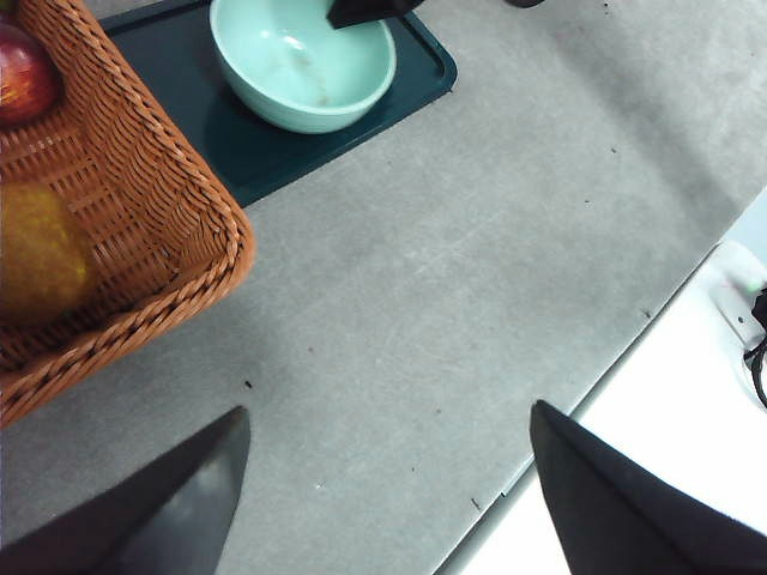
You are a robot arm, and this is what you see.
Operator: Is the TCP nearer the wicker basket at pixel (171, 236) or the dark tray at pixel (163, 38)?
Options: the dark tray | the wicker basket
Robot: the wicker basket
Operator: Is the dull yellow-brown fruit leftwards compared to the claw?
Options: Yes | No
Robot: Yes
